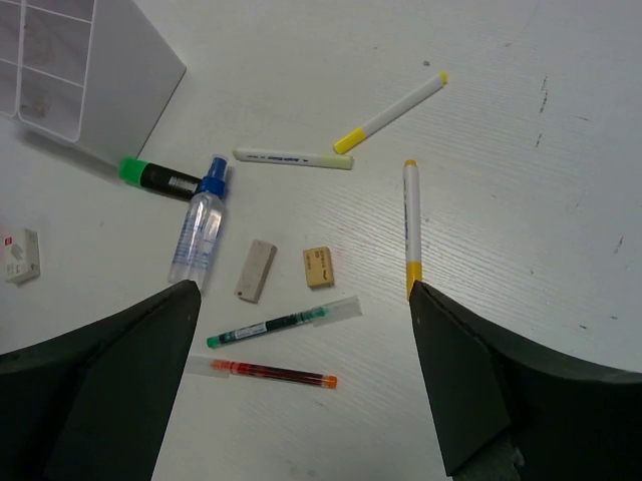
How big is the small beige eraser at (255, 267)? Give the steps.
Real size: about 5.5 cm
Endpoints: (244, 300), (265, 242)
Size in the image = sqrt((265 - 244)^2 + (300 - 242)^2) = 62 px
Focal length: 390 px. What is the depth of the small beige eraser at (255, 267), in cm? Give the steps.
Distance from the camera = focal length * real size / size in the image = 390 * 5.5 / 62 = 34.6 cm
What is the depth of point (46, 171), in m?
0.468
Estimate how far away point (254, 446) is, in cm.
32.6
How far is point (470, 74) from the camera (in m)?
0.359
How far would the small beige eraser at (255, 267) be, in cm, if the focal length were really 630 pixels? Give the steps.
Distance from the camera = focal length * real size / size in the image = 630 * 5.5 / 62 = 55.9 cm
